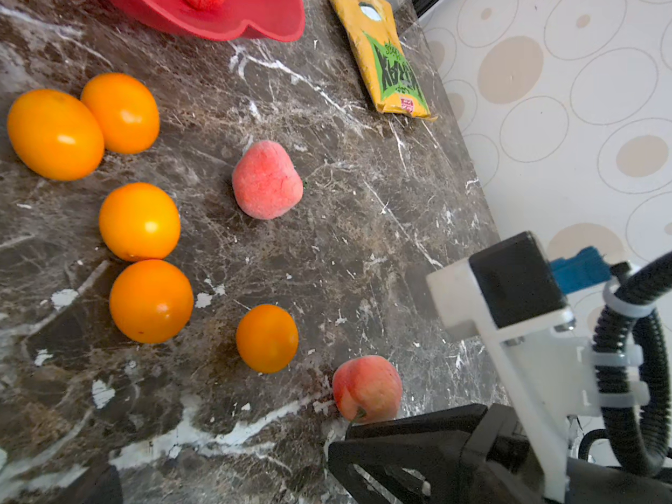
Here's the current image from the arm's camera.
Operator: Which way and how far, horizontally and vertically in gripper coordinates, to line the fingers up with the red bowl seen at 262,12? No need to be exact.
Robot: 2 cm to the left and 13 cm up
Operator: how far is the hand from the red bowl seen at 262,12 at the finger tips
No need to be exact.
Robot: 27 cm
